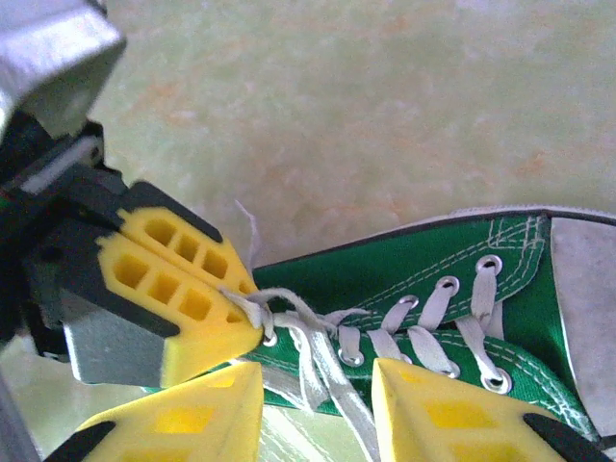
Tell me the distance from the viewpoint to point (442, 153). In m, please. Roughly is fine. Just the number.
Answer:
0.19
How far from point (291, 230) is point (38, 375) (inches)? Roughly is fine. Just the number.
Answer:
10
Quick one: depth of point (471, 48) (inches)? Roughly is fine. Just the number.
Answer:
8
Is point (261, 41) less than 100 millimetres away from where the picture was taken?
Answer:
Nope
